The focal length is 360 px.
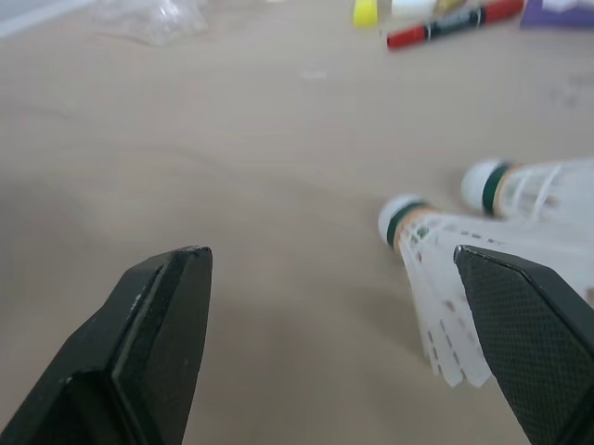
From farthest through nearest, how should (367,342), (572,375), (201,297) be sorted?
(367,342), (201,297), (572,375)

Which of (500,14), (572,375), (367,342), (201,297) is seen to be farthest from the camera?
(500,14)

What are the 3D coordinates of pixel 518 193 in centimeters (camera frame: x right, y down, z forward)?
(9.1, -1.3, 15.2)

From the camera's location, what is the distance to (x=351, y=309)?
14.6 cm

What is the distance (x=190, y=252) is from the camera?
84mm

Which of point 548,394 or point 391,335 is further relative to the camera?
point 391,335

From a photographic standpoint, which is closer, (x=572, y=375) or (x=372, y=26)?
(x=572, y=375)

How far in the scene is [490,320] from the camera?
0.275 feet

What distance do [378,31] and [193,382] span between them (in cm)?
39.1

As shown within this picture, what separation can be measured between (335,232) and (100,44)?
467 mm

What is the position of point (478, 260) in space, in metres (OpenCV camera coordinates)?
(0.044, 0.009, 0.090)

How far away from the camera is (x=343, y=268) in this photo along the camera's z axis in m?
0.161

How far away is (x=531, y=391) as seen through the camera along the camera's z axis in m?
0.070

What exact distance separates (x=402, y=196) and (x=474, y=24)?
25.5 cm

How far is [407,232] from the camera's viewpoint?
152 mm

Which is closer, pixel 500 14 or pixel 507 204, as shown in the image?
pixel 507 204

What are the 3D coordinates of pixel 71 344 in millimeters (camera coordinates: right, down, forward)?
(-36, 19, 57)

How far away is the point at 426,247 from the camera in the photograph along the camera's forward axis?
141 mm

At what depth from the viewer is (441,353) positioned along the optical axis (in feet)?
0.382

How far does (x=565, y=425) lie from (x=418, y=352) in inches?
2.67

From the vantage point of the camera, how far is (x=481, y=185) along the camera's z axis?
0.558 feet

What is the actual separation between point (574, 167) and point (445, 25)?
0.825 ft
